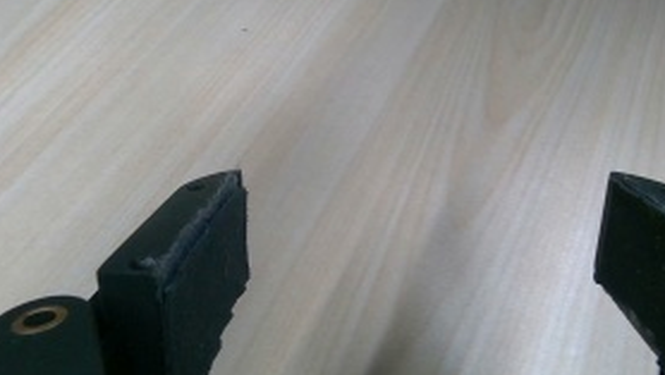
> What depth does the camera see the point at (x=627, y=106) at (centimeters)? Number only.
18.3
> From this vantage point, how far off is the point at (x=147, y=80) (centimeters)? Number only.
17.3
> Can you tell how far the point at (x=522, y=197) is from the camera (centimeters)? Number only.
16.2
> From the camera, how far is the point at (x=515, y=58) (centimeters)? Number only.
19.0
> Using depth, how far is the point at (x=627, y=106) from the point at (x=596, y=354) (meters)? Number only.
0.096
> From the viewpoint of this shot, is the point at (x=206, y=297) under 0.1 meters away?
Yes
